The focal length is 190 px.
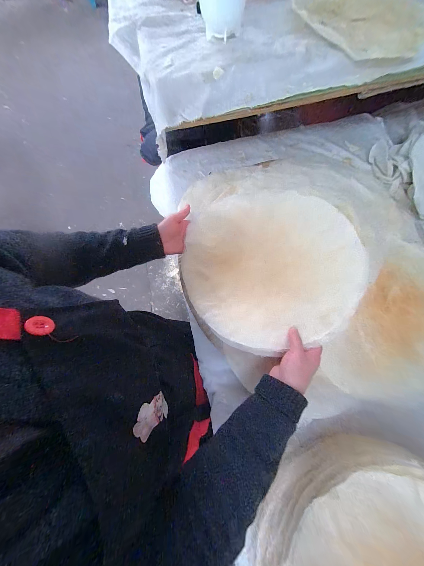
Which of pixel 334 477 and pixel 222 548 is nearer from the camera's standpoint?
pixel 222 548

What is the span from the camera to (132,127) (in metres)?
1.69

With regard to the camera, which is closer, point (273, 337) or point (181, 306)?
point (273, 337)

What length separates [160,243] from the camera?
40.8 centimetres

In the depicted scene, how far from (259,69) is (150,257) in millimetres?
501

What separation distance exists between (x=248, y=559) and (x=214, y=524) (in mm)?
241

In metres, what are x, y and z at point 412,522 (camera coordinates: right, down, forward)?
(0.270, 0.322, 0.256)

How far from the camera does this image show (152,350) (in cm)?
32.1

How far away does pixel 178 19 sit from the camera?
524 mm

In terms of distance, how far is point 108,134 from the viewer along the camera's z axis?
1.79 meters

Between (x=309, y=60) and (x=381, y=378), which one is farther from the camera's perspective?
(x=309, y=60)

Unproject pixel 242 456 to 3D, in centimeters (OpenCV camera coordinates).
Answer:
(4.3, 24.3, 26.6)

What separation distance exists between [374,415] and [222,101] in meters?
0.73

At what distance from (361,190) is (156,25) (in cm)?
71.4

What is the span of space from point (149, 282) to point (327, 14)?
4.184 ft

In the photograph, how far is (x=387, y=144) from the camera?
560 millimetres

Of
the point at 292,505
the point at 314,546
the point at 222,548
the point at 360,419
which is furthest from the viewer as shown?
the point at 360,419

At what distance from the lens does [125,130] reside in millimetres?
1713

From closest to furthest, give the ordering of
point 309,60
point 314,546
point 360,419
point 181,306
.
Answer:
point 314,546
point 360,419
point 309,60
point 181,306

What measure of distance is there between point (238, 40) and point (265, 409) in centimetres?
82.6

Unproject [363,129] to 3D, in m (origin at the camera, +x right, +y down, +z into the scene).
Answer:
(0.474, -0.481, 0.594)

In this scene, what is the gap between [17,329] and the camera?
0.16 m

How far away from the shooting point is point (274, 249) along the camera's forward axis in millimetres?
417
